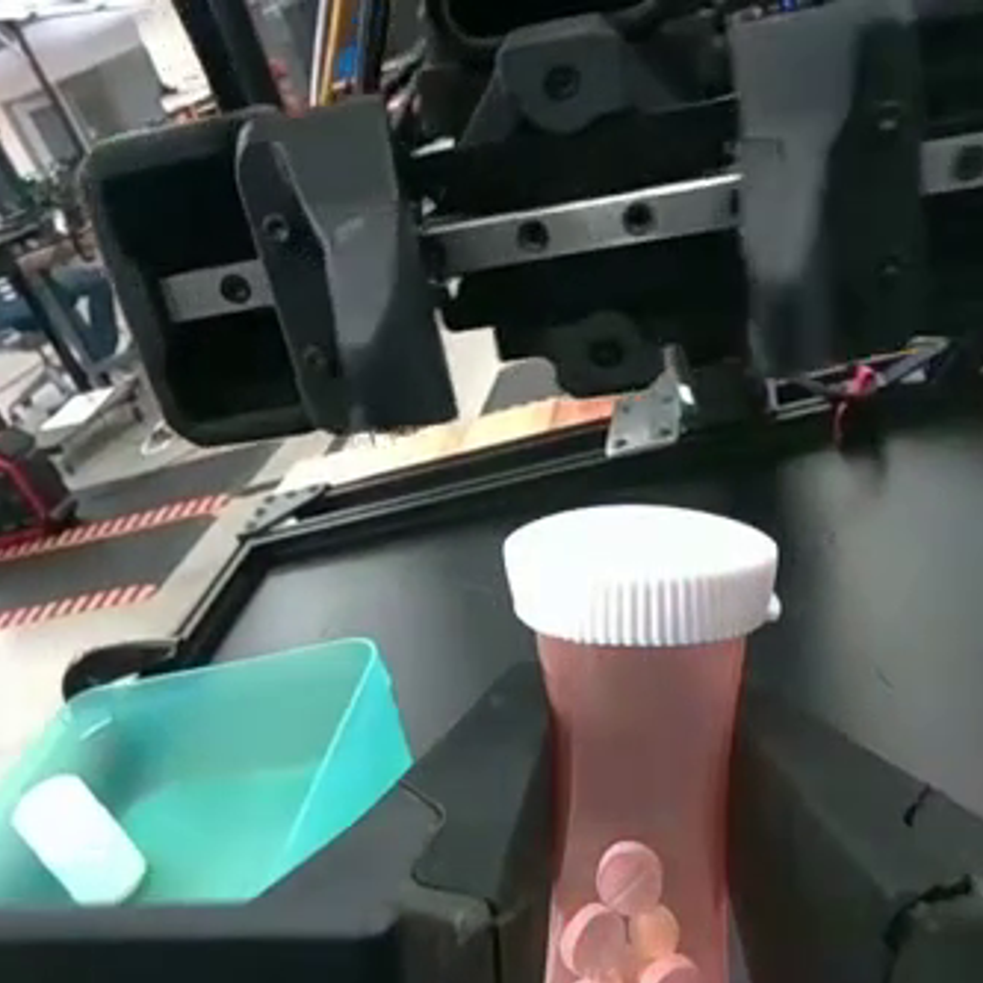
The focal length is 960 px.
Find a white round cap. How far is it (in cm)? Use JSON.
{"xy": [630, 574], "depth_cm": 8.4}
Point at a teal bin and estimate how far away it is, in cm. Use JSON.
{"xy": [240, 754], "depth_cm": 49.4}
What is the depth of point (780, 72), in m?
0.150
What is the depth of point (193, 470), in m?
3.407
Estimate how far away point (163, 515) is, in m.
3.140
